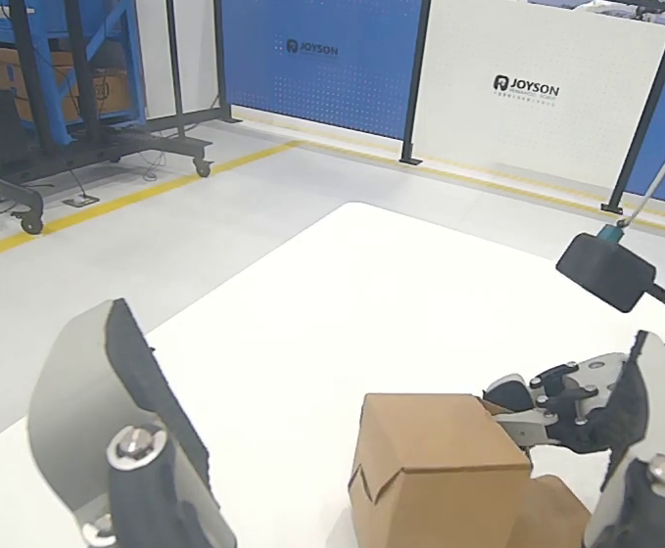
From where the picture was taken, point x=123, y=512 is about 0.073 m away.
Point x=160, y=35 has a depth from the camera of 3.129 m.
Measured from the camera, the farther of point x=530, y=327 and point x=395, y=215 is point x=395, y=215.
The camera's distance to point x=475, y=267 is greater than its distance to point x=417, y=377 by 0.220 m.
Point x=314, y=67 is at a depth of 3.422 m.
